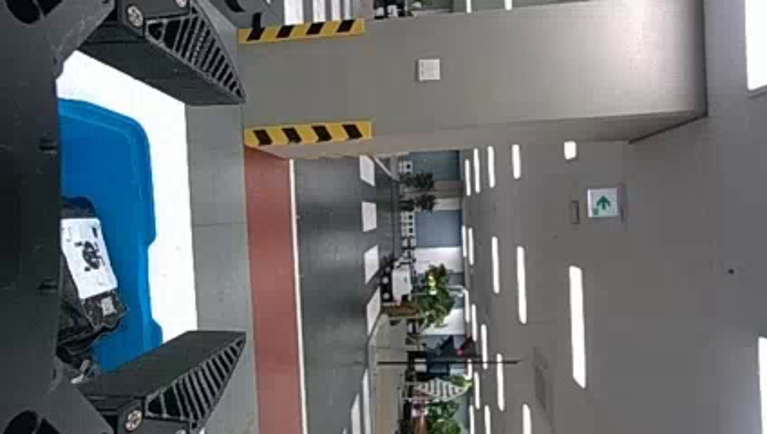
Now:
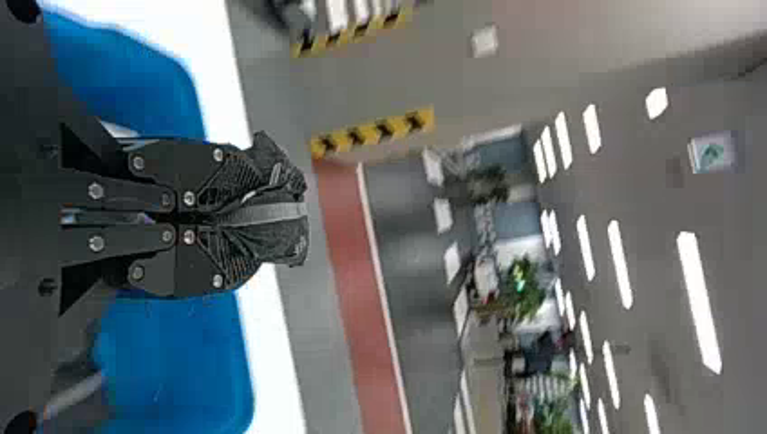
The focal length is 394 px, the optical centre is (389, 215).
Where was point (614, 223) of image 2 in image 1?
[520, 249]
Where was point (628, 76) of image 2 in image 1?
[546, 127]
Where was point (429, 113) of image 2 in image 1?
[368, 124]
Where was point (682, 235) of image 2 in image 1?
[572, 269]
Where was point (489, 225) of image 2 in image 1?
[411, 232]
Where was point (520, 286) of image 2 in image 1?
[432, 293]
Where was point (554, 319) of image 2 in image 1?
[459, 327]
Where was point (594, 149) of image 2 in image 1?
[516, 175]
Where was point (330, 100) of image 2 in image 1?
[272, 93]
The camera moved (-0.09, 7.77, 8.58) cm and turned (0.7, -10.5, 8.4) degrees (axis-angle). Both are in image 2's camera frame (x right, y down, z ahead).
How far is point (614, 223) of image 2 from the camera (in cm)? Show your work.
Same point in image 1: (520, 249)
Lens distortion: small
With the camera's turn undone = (520, 249) rotated by (-0.7, 10.5, -8.4) degrees = (611, 230)
Parallax in y = 230 − 223 = 7 px, too small to triangulate
Depth ≈ 589.2 cm
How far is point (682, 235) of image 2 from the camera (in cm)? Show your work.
Same point in image 1: (572, 269)
Lens distortion: small
With the camera's turn undone = (572, 269) rotated by (-0.7, 10.5, -8.4) degrees = (677, 244)
Parallax in y = 244 − 235 = 9 px, too small to triangulate
Depth ≈ 367.1 cm
